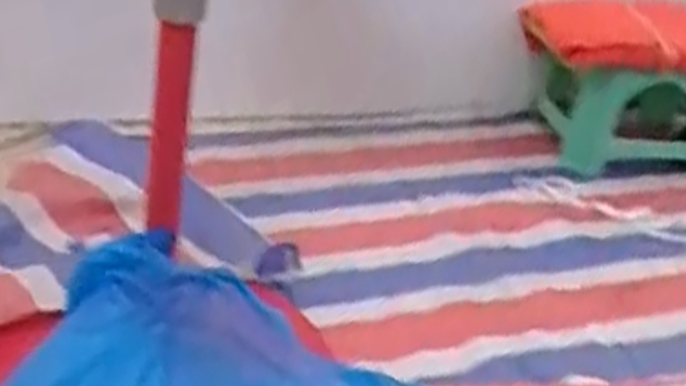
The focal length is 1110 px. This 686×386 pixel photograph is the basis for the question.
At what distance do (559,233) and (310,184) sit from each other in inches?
15.53

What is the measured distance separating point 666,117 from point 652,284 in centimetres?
35.3

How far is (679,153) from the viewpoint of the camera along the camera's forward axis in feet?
6.125

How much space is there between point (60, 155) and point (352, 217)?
1.448ft

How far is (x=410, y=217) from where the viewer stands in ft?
5.515

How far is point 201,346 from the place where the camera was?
0.935m

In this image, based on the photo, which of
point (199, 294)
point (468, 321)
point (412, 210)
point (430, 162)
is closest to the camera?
point (199, 294)

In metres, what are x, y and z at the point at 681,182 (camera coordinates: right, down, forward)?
(0.559, -0.016, 1.851)

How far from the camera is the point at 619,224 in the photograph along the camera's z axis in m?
1.736

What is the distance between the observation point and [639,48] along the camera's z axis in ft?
5.943

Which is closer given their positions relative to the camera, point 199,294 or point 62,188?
point 199,294

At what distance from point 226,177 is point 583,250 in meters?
0.560

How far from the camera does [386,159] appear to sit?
1.859 metres

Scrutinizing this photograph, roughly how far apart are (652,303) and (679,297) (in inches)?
1.56

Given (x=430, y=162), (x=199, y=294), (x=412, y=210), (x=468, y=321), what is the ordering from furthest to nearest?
(x=430, y=162), (x=412, y=210), (x=468, y=321), (x=199, y=294)

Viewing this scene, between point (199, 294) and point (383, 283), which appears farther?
point (383, 283)

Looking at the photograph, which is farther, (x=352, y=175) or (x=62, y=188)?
(x=352, y=175)

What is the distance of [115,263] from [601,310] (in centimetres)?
81.7

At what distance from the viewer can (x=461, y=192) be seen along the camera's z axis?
1801 millimetres

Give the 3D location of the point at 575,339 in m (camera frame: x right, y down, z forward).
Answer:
(0.280, 0.176, 1.341)

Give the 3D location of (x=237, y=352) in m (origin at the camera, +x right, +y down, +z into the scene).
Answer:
(-0.090, 0.136, 0.944)

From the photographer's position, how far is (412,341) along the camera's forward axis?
144.9cm

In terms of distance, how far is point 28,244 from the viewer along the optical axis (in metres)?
1.492
